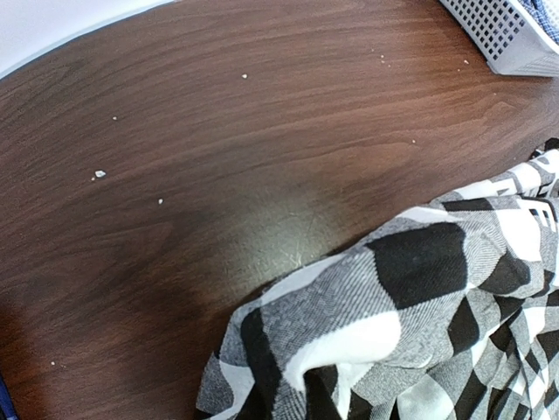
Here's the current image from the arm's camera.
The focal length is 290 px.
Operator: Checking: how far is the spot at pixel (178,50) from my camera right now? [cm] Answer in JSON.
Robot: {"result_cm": 22.0}
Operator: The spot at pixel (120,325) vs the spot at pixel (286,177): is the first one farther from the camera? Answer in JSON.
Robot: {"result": false}
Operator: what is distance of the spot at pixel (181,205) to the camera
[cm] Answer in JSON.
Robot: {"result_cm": 18.8}
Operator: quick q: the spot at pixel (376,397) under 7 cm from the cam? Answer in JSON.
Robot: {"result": false}
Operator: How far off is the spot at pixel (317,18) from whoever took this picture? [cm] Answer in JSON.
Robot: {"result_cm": 25.7}
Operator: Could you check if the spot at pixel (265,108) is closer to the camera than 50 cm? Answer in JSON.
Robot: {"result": true}
